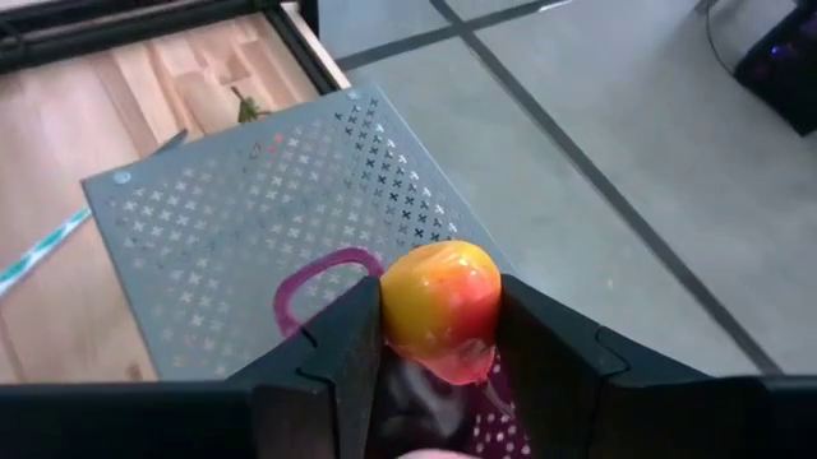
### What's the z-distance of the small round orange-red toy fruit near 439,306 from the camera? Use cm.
Maybe 8.9cm.

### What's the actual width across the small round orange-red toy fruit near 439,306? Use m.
My estimate is 0.027m.

